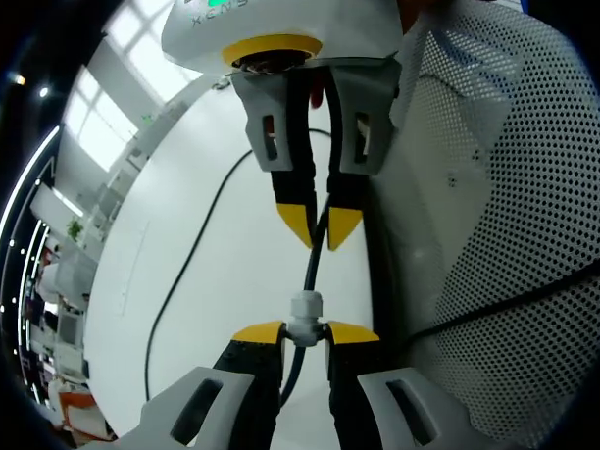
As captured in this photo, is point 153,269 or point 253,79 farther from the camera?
point 153,269

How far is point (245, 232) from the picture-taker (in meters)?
0.300

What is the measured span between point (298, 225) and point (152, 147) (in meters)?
1.563

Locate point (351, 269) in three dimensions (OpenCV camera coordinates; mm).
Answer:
(54, 46, 209)

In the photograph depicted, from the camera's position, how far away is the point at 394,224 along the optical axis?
0.713ft

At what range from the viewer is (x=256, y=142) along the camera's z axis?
112 mm

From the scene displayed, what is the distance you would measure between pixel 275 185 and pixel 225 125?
2.052 ft

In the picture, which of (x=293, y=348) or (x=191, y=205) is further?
(x=191, y=205)

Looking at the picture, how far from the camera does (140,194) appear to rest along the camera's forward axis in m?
0.707

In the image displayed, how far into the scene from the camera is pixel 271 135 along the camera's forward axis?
0.363ft

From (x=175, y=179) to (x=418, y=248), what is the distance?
2.147 feet

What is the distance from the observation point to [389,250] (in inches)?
8.15

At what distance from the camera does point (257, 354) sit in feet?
0.242

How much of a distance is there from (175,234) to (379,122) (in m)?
0.433

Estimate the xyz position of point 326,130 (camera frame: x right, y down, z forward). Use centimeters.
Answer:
(4.9, -17.5, 35.6)

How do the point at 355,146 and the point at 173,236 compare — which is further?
the point at 173,236

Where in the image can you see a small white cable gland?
(306, 317)

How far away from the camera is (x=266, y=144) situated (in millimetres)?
111
